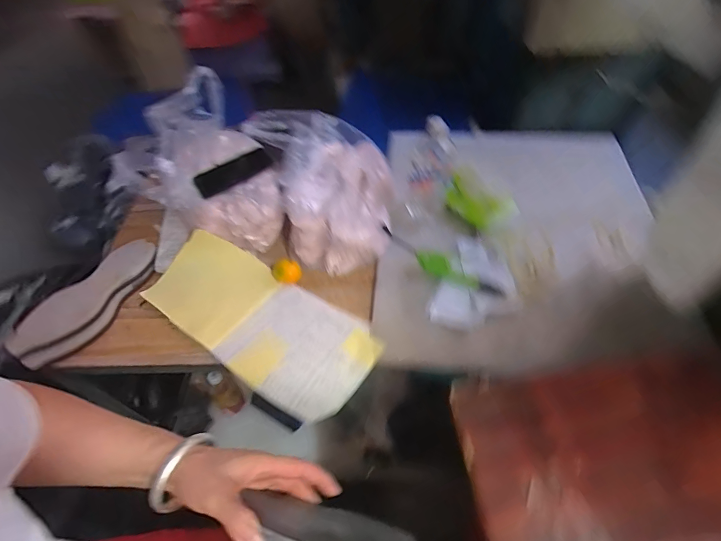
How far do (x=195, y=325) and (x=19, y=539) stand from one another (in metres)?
0.534

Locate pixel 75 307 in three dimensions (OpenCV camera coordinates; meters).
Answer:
(-0.538, 0.070, 0.728)

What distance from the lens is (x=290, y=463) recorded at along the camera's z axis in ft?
1.185

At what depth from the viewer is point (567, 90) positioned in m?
1.524

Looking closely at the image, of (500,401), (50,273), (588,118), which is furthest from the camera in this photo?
(588,118)

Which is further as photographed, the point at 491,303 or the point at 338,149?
the point at 338,149

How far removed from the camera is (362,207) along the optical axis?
29.98 inches

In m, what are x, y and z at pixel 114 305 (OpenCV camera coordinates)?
(-0.464, 0.067, 0.726)

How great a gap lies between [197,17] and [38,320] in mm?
2202

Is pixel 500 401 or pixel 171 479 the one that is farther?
pixel 500 401

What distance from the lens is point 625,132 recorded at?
1.538 m

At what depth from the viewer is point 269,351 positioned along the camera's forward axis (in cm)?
66.8

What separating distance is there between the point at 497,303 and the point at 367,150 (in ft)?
1.369

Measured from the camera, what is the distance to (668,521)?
35.0cm

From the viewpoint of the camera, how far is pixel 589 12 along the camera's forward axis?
1077 millimetres

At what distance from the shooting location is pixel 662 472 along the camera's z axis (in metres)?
0.377

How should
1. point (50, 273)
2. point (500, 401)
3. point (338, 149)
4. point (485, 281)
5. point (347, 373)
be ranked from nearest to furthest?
point (500, 401)
point (347, 373)
point (485, 281)
point (338, 149)
point (50, 273)

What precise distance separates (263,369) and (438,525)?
29.12 inches

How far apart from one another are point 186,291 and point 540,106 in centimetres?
156.2

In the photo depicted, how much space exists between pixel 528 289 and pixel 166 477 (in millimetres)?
616

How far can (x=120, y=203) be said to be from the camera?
4.438 feet

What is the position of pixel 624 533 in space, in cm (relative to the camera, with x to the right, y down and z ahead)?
(23.9, 23.7, 34.7)

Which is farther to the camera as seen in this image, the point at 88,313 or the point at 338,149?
the point at 338,149
